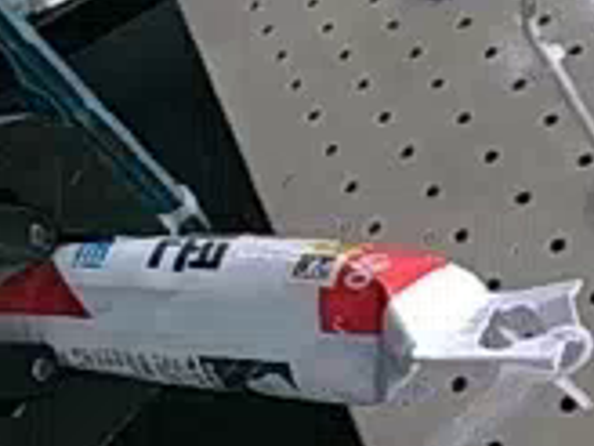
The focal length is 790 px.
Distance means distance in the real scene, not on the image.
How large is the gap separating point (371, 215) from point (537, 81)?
0.095m

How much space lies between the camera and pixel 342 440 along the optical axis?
0.971 feet

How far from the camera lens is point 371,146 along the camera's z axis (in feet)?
1.201

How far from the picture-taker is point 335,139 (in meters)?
0.382

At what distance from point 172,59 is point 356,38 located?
16.4cm

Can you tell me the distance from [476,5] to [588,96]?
0.313 feet

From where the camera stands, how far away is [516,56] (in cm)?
35.7

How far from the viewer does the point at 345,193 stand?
356 millimetres

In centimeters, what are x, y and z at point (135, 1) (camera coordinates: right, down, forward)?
(-10.7, -15.4, 61.3)

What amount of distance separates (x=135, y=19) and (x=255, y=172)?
252 mm

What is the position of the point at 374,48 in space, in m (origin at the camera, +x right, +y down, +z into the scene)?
(0.041, -0.088, 0.409)

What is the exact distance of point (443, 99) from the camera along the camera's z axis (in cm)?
36.2

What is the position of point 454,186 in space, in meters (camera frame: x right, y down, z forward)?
(0.066, -0.016, 0.327)

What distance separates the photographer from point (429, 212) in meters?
0.325

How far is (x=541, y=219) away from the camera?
29.5 centimetres

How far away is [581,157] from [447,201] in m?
0.058

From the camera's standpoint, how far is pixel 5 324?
136 mm

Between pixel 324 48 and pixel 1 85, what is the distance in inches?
10.67
